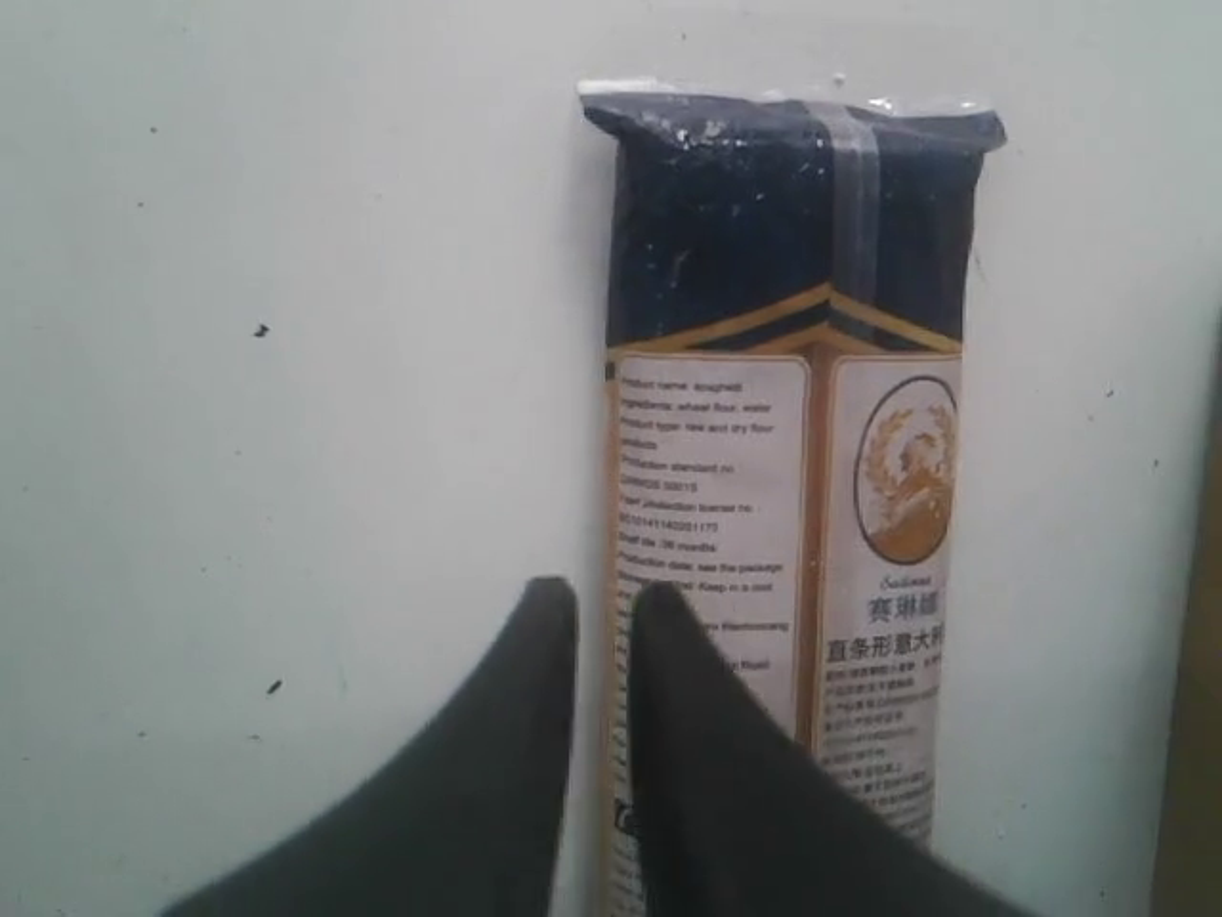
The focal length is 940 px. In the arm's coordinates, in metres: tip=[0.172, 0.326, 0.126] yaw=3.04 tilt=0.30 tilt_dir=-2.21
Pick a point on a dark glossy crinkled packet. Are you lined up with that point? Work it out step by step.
Dark glossy crinkled packet: at (791, 243)
Where the gripper would land: (528, 501)
Offset right in the image ≈ 0.051 m
Offset up in the image ≈ 0.061 m
Image right, in the arm's axes = (cos(yaw), sin(yaw)) = (cos(3.04), sin(3.04)) = (-0.995, 0.101)
Image up, in the arm's axes = (-sin(yaw), cos(yaw)) = (-0.101, -0.995)
Move = offset right * image right + offset up * image up = 0.051 * (-0.995, 0.101) + 0.061 * (-0.101, -0.995) = (-0.057, -0.056) m
Goal = tip + move = (0.172, 0.326) + (-0.057, -0.056) = (0.115, 0.270) m
Distance to move = sqrt((-0.057)^2 + (-0.056)^2) = 0.080 m
Lined up (within 0.02 m)? 0.080 >= 0.02, so no
